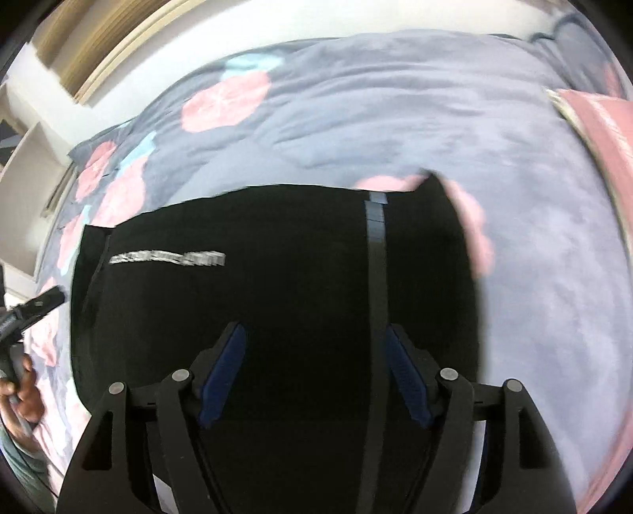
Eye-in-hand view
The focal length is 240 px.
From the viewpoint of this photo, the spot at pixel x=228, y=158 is 14.1 in away.
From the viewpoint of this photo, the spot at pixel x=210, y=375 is 2.8 in away.
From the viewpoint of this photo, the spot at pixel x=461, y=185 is 9.3 in away.
